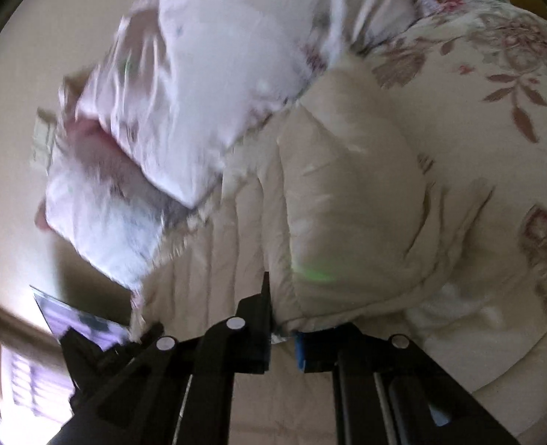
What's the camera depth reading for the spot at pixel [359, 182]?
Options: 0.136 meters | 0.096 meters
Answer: 0.096 meters
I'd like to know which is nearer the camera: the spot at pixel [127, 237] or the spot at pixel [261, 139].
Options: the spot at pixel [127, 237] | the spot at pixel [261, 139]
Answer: the spot at pixel [261, 139]
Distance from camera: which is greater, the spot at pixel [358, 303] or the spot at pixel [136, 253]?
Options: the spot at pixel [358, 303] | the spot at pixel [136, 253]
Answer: the spot at pixel [136, 253]
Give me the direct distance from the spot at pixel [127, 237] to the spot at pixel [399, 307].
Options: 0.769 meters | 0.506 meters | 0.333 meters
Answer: 0.506 meters
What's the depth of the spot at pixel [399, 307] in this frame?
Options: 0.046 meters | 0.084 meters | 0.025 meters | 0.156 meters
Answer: 0.084 meters
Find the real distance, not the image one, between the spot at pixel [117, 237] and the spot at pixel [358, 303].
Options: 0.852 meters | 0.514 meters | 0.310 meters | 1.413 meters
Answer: 0.514 meters
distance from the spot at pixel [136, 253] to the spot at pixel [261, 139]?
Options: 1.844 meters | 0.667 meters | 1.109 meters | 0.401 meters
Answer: 0.401 meters
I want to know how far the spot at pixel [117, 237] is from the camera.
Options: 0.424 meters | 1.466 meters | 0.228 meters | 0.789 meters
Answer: 0.424 meters
